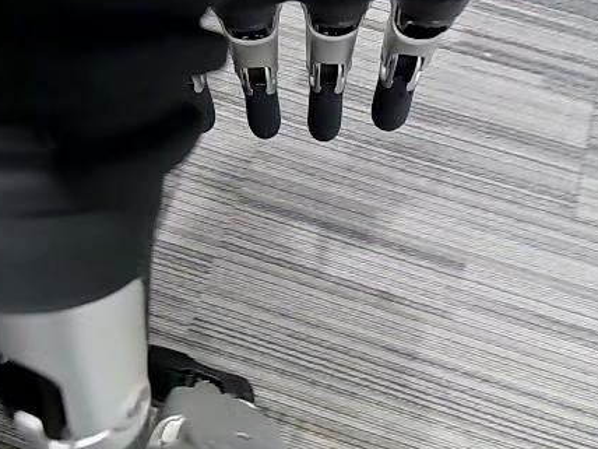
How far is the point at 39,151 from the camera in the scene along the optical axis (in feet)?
0.180

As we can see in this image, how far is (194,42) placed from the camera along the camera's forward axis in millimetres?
62

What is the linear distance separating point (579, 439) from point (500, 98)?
1.544 ft

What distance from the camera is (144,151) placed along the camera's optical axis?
0.210 feet

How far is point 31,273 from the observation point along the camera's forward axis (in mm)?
65

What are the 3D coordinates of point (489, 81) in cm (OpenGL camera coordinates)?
(28.2, 21.1, -66.5)

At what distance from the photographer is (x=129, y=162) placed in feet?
0.207

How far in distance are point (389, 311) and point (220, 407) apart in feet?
0.897

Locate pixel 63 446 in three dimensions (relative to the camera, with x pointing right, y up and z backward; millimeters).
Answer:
(-53, -50, -97)

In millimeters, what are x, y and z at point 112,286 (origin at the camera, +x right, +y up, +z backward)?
(-32, -10, -74)

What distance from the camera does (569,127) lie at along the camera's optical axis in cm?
65.2

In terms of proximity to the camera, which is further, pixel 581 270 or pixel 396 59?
pixel 581 270

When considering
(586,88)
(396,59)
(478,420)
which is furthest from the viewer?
(586,88)

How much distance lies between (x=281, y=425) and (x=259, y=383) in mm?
57

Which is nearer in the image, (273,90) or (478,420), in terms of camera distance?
(273,90)

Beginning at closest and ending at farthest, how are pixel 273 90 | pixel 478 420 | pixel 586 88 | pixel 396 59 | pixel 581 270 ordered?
pixel 396 59, pixel 273 90, pixel 478 420, pixel 581 270, pixel 586 88

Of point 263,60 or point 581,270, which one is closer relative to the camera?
point 263,60

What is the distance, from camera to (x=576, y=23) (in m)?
0.693

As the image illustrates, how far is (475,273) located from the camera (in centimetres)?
59.7

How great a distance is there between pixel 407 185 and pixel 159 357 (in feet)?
1.309

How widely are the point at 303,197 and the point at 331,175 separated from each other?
0.051 metres

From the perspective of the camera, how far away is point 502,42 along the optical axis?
68.1 centimetres

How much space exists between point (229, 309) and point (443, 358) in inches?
11.19
